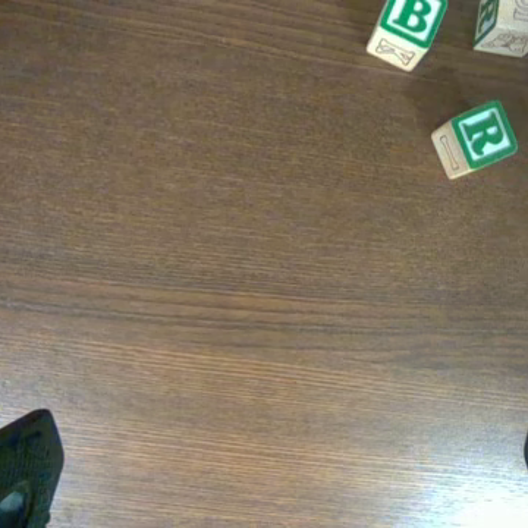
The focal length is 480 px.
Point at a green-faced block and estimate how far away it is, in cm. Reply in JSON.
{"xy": [483, 131], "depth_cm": 25.2}
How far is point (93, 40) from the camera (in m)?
0.27
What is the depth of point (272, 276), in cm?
27.7
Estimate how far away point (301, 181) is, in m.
0.28
